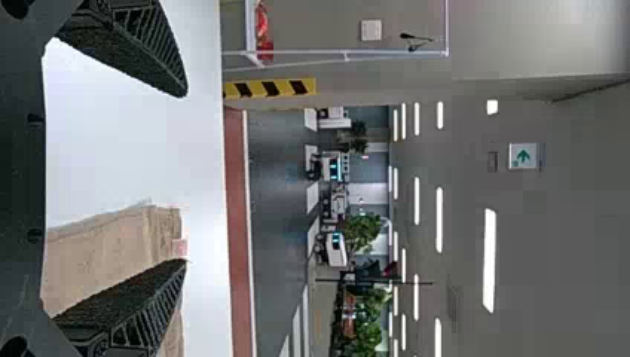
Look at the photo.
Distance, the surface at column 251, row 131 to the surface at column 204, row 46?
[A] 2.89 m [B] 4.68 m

A

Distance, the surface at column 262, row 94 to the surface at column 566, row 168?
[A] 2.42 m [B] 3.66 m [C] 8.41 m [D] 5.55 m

A

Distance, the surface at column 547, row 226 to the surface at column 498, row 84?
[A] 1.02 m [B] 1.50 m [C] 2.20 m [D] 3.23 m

B

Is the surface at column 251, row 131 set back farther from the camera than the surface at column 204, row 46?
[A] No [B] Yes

B

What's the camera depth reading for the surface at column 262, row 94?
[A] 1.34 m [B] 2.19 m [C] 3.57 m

B

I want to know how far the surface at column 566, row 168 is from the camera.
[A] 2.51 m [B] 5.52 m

A

